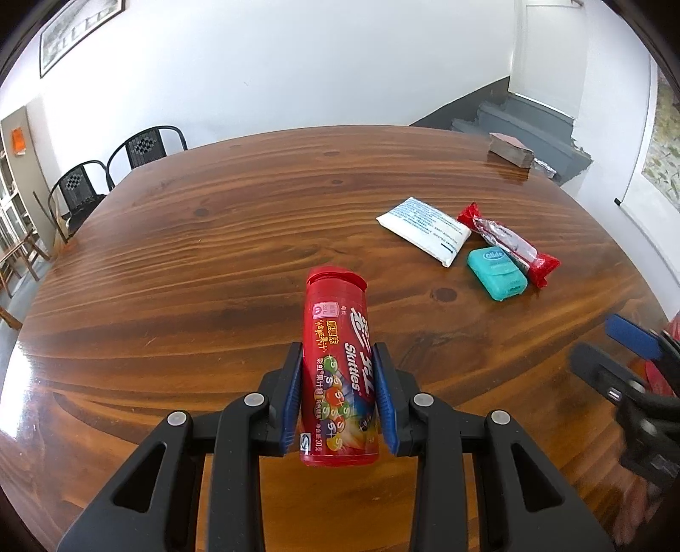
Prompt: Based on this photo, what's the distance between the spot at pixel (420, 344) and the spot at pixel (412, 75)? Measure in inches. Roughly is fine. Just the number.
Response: 71

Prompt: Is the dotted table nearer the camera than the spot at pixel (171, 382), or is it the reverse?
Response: Can't see any dotted table.

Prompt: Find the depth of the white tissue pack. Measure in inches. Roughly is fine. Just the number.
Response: 8

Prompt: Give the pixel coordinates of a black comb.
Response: Black comb not visible.

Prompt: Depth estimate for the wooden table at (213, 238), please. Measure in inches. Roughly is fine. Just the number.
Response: 9

